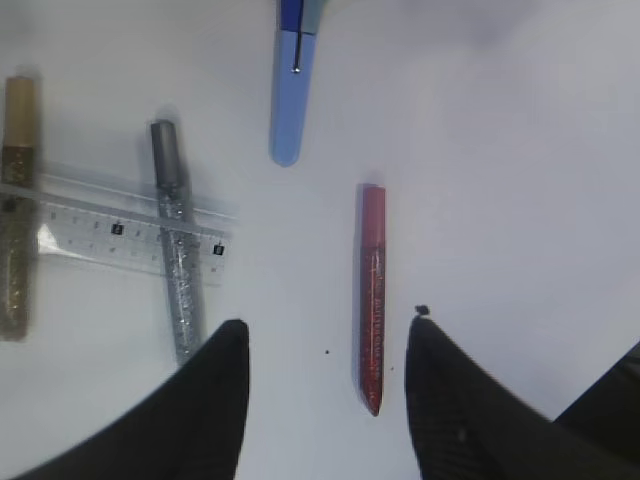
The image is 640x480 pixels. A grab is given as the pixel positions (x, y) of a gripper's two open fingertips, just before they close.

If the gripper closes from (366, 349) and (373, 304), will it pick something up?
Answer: No

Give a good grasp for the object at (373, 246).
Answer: [[340, 301], [399, 299]]

